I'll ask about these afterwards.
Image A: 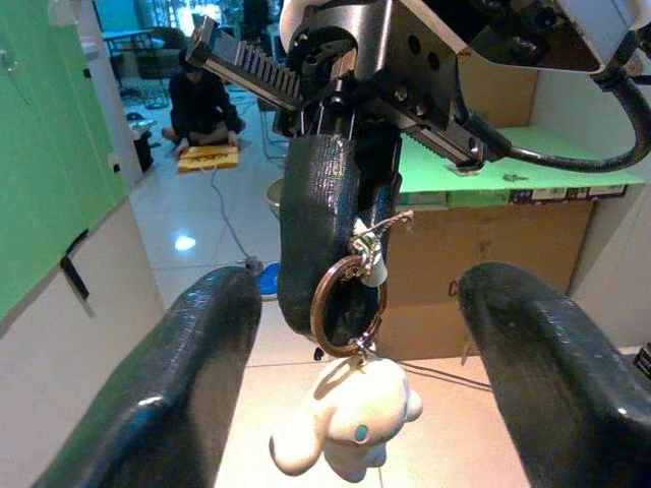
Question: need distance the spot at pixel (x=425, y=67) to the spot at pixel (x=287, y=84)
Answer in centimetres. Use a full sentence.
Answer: The spot at pixel (x=287, y=84) lies at a distance from the spot at pixel (x=425, y=67) of about 4.5 cm.

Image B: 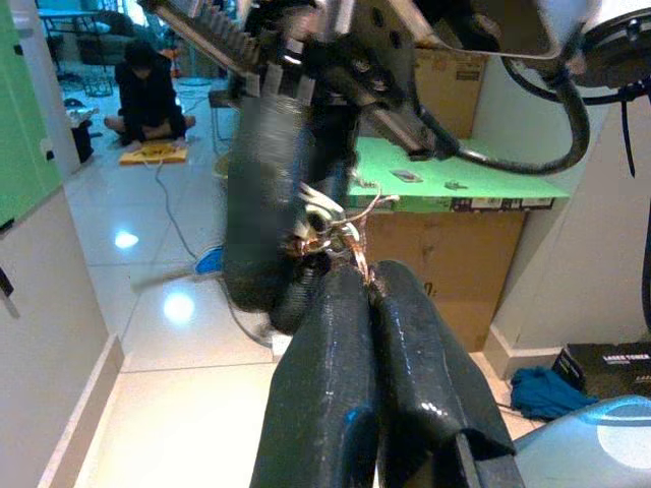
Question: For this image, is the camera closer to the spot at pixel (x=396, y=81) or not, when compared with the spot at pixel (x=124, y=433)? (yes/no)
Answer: Yes.

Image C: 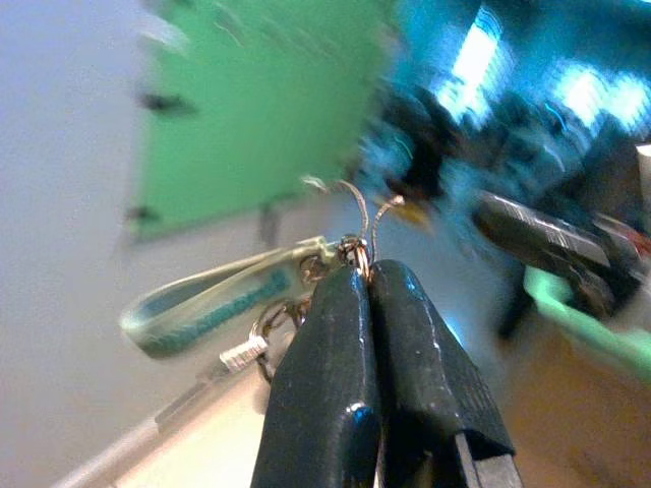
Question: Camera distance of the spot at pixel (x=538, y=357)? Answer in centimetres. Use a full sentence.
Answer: The camera is separated from the spot at pixel (x=538, y=357) by 86.7 cm.

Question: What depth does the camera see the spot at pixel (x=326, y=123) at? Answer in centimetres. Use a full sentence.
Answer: The spot at pixel (x=326, y=123) appears at a camera distance of 82.8 cm.

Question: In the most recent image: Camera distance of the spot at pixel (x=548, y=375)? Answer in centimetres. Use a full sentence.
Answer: The camera sees the spot at pixel (x=548, y=375) at a depth of 86.4 cm.

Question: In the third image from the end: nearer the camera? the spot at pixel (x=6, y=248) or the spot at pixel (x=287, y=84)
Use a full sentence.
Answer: Looking at the spot at pixel (x=6, y=248) and the spot at pixel (x=287, y=84), what sits nearer the lens is the spot at pixel (x=287, y=84).

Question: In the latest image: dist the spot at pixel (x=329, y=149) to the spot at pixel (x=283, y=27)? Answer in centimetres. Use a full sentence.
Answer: The real-world distance between the spot at pixel (x=329, y=149) and the spot at pixel (x=283, y=27) is approximately 31.7 cm.

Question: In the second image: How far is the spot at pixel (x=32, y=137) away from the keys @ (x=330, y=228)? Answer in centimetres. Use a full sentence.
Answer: Measured in 3D, the distance from the spot at pixel (x=32, y=137) to the keys @ (x=330, y=228) is 85.4 cm.

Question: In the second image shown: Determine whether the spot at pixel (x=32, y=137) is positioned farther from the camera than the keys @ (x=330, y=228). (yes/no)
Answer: Yes.

